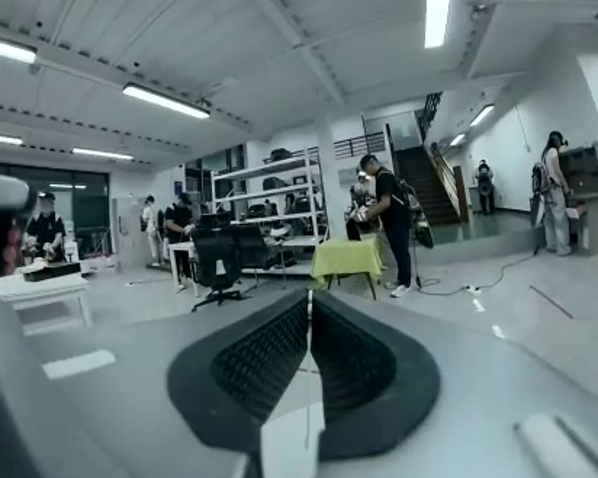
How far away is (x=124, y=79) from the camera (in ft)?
6.14

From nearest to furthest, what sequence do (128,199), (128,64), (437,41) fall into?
(437,41), (128,64), (128,199)

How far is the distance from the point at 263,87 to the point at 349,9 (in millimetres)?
1781

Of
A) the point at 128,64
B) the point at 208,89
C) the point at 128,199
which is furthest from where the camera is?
the point at 128,199

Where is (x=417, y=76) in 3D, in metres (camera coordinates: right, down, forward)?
(1.888, -2.503, 2.570)

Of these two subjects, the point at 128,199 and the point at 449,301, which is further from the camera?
the point at 128,199

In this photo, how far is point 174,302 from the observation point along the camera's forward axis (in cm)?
313.1

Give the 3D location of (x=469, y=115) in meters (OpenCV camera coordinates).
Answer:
(3.841, -2.581, 3.567)

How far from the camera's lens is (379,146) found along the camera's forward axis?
6204 mm

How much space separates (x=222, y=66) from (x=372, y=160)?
2244 mm

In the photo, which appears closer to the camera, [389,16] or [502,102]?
[389,16]

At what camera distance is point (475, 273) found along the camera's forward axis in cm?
231.1

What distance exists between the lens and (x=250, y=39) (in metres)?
1.76

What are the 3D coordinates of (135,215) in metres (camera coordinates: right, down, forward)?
(-4.645, -0.457, 5.559)

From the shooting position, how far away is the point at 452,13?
1236mm

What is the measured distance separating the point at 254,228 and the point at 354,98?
271.4cm

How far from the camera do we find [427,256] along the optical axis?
10.057 feet

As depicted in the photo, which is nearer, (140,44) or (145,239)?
(140,44)

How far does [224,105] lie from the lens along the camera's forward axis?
321.0 cm

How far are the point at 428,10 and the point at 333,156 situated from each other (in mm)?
2607

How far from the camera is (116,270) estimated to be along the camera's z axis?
5251mm

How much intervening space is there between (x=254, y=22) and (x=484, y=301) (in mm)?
3535

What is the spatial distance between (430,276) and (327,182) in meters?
2.15
